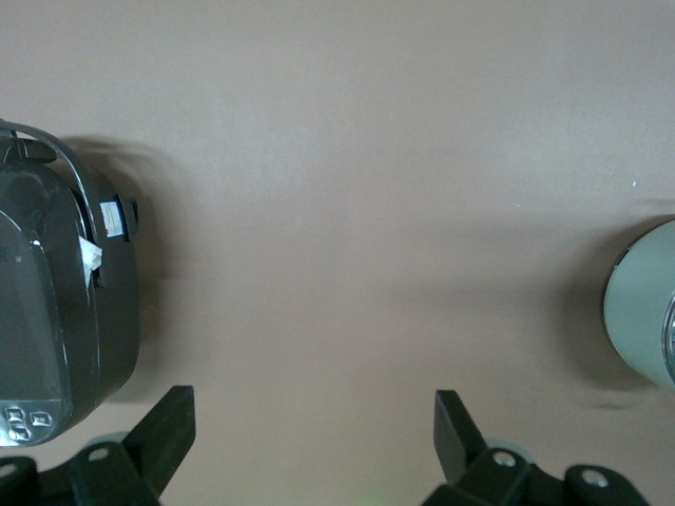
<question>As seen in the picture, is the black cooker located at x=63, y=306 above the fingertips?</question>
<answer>Yes.</answer>
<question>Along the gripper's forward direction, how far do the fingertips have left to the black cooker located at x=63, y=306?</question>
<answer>Roughly 0.285 metres ahead of the tips.</answer>
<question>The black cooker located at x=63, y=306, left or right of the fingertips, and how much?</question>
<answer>For the black cooker located at x=63, y=306: 0.298 metres to the left.</answer>
